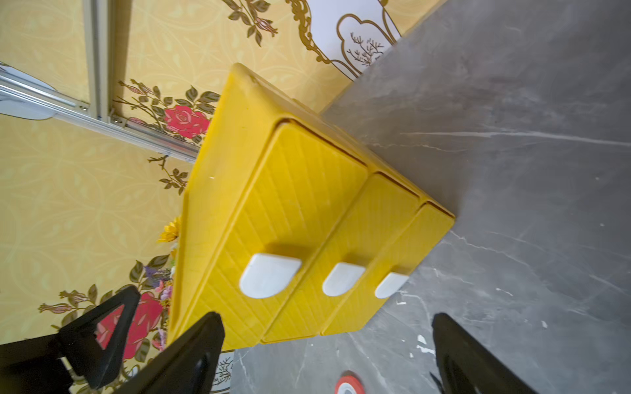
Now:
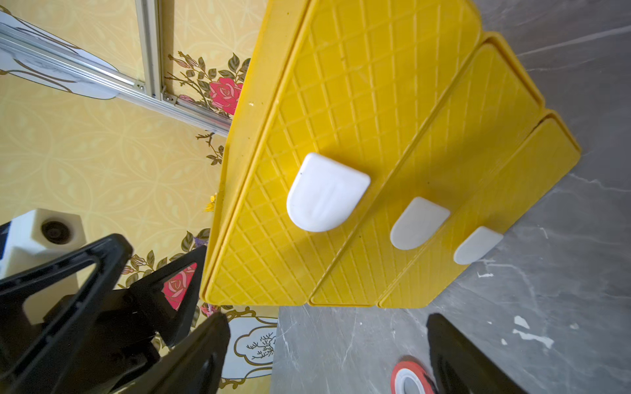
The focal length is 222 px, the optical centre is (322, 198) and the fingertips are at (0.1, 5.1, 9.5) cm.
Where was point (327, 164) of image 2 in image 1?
[269, 257]
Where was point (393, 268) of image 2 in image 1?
[330, 307]
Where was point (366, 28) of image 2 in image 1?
[292, 181]
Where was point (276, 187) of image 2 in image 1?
[232, 271]
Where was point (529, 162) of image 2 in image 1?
[419, 230]
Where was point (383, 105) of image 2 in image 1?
[308, 215]
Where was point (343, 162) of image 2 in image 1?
[281, 254]
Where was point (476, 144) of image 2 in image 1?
[378, 227]
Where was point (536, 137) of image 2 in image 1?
[420, 215]
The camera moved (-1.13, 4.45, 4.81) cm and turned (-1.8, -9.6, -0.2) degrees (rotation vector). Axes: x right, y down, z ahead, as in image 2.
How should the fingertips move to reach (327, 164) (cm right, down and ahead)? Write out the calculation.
In image 1: (269, 257)
Lens distortion: small, but non-square pixels can throw off triangulation
Depth by eye ≈ 9.6 cm
Right of the camera = (x − centre x) × depth ÷ focal length = (327 − 322) × 9.6 ÷ 222 = 0.2 cm
Down from the camera = (y − centre y) × depth ÷ focal length = (164 − 198) × 9.6 ÷ 222 = -1.5 cm
From the fingertips = (right, down, depth) − fingertips = (0.2, -1.5, 9.6) − (0.1, 5.1, 9.5) = (0.1, -6.6, 0.1) cm
Between the fingers? no
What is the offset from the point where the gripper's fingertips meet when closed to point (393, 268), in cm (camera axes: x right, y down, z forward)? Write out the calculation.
In image 1: (330, 307)
Lens distortion: small, but non-square pixels can throw off triangulation
Depth by eye ≈ 17.3 cm
Right of the camera ≈ 5.6 cm
Down from the camera ≈ 5.1 cm
From the fingertips = (right, down, depth) − fingertips = (5.6, 5.1, 17.3) − (0.1, 5.1, 9.5) = (5.5, 0.0, 7.8) cm
Between the fingers? no
